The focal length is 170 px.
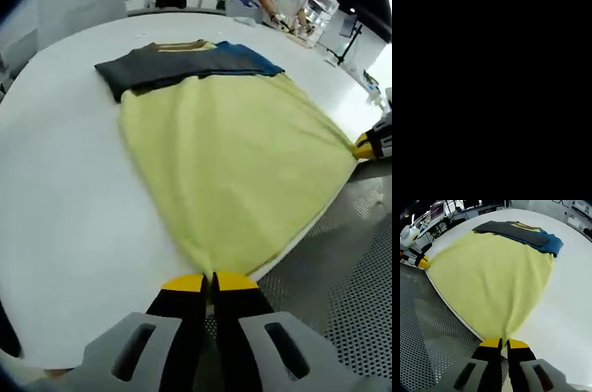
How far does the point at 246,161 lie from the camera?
0.166 m

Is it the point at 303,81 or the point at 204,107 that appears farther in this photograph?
the point at 303,81

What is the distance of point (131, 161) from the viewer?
15.0cm

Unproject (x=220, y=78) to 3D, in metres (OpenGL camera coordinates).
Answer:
(0.035, 0.182, -0.224)

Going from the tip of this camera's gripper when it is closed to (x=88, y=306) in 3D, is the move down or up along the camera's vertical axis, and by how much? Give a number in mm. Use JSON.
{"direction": "down", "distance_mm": 37}

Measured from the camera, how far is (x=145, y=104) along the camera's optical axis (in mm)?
178

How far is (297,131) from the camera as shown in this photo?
0.202 meters

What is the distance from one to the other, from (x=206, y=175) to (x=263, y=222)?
0.215ft

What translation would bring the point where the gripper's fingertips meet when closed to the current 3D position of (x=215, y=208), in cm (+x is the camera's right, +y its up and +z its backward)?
(0.8, 4.1, -1.8)

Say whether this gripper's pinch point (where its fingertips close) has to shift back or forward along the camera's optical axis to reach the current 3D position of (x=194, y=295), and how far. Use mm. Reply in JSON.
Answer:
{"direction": "back", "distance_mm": 42}

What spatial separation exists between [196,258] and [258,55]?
0.429 meters

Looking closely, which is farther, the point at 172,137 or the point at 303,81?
the point at 303,81

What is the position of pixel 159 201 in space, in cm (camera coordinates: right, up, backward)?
(-2.9, -0.4, -13.7)

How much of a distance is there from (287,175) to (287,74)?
321 mm

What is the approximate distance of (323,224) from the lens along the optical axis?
0.504ft

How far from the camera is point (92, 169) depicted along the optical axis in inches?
5.62

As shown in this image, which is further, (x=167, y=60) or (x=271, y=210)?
(x=167, y=60)

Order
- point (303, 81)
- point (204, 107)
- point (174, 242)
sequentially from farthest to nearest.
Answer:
point (303, 81)
point (204, 107)
point (174, 242)

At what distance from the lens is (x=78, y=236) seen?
0.389 ft

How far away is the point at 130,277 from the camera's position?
11.4 cm

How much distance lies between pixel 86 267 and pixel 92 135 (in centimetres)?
13.2

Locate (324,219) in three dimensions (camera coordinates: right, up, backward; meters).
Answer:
(0.145, -0.027, -0.157)

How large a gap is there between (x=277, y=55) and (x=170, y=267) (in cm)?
62.4

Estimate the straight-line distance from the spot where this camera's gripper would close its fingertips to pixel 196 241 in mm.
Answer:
19

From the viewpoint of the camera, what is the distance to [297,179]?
168 millimetres

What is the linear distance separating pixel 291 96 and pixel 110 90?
0.992 ft

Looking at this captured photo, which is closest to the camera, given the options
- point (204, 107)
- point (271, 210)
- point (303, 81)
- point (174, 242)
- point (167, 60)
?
point (174, 242)
